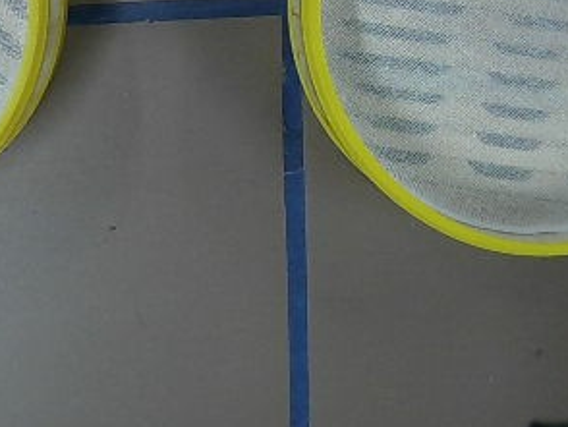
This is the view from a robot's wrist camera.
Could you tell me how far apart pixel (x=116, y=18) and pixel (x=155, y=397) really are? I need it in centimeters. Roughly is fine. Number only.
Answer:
20
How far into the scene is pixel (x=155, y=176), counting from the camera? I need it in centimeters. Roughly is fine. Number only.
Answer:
45
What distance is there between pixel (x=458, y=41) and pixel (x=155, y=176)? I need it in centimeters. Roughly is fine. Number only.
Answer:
16
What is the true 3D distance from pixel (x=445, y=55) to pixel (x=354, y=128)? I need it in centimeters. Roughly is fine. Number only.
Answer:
6
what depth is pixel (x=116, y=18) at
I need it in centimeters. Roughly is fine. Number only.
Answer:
43
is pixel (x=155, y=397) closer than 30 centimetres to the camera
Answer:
No
